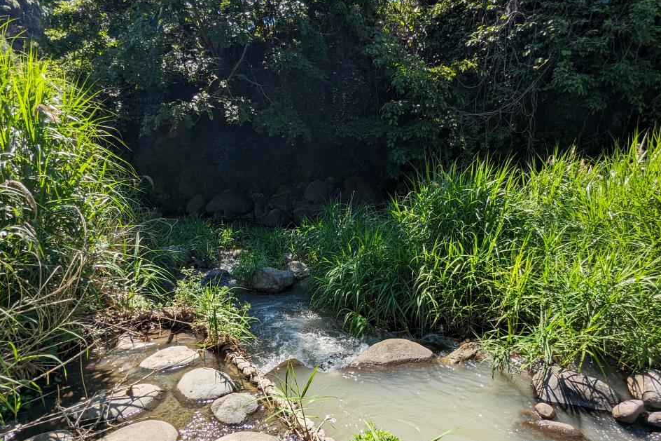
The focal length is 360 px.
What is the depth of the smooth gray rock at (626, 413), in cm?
247.1
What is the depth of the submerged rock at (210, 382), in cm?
247.9
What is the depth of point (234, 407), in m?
2.270
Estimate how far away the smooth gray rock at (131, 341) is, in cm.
293.2
